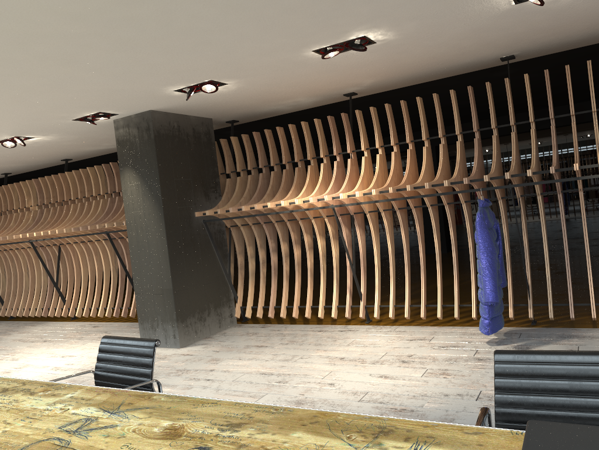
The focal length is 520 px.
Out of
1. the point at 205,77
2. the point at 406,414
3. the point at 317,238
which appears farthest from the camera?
the point at 317,238

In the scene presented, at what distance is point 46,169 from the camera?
440 inches

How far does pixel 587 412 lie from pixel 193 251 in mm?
5176

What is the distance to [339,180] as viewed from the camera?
6291 millimetres

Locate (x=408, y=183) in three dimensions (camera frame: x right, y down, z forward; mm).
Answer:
(1190, -353, 5658)

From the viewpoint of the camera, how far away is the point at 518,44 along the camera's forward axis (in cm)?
504

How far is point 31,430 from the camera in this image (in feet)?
6.41

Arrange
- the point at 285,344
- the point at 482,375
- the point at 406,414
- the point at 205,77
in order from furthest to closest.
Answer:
the point at 285,344
the point at 205,77
the point at 482,375
the point at 406,414

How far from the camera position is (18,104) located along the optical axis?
16.5 feet

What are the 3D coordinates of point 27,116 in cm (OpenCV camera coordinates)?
(-294, -107, 560)

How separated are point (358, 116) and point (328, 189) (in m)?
0.92

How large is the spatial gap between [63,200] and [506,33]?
295 inches

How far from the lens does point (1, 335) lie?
8231mm

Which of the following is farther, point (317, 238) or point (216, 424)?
point (317, 238)

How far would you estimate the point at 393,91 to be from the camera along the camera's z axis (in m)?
7.19

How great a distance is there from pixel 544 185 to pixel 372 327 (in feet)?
24.2

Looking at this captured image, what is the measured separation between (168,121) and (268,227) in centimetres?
184

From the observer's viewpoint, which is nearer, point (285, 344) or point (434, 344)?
point (434, 344)

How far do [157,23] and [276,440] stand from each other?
2.80 meters

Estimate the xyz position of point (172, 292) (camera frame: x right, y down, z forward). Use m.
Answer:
(-1.48, 0.89, 6.02)

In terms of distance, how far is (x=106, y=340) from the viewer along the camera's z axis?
2.96 m

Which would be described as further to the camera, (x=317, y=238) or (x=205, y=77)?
(x=317, y=238)

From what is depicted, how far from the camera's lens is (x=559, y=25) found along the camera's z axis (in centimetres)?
455
